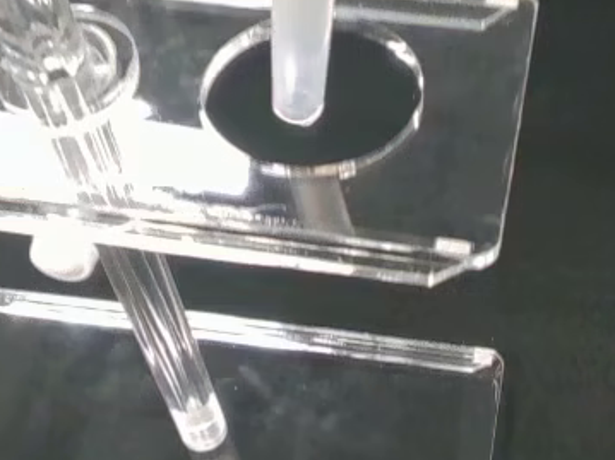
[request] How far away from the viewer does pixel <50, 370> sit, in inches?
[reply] 15.4 inches
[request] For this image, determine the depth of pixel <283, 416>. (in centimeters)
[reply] 36.9 centimeters
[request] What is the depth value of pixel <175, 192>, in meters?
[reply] 0.205 meters
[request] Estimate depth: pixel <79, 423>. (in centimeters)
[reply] 37.7 centimeters
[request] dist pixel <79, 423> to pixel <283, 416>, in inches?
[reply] 2.9 inches
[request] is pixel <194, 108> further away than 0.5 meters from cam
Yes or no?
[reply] No
